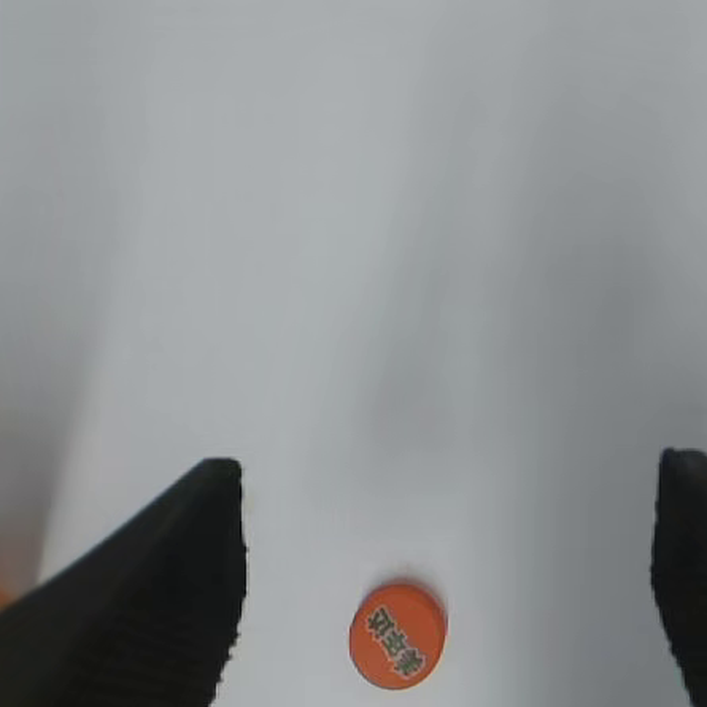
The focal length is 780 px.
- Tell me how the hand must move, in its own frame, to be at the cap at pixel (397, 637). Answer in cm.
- left 1.6 centimeters, down 10.7 centimeters, forward 8.4 centimeters
